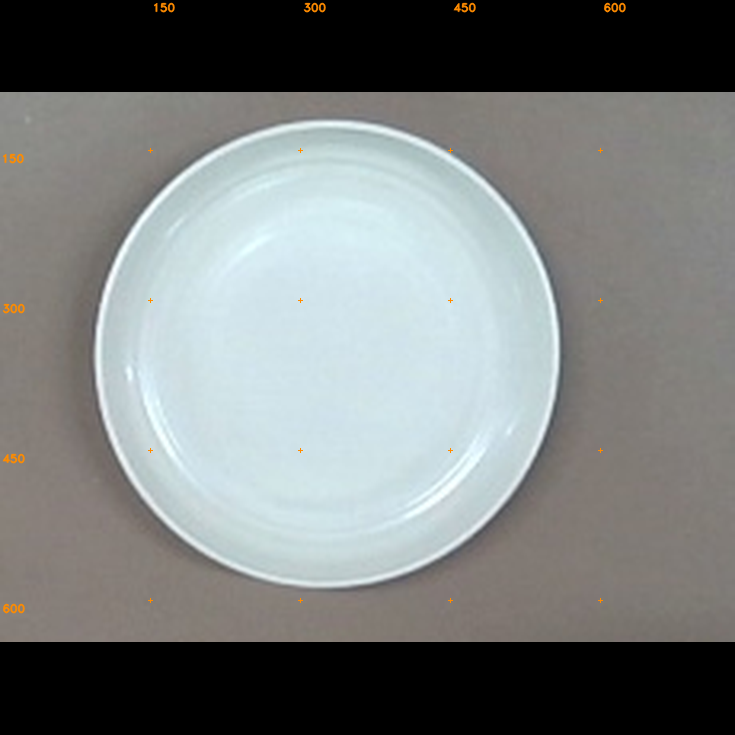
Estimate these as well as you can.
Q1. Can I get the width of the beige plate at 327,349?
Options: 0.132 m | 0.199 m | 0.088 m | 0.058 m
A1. 0.199 m

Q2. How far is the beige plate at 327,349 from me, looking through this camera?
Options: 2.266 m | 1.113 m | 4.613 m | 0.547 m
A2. 0.547 m

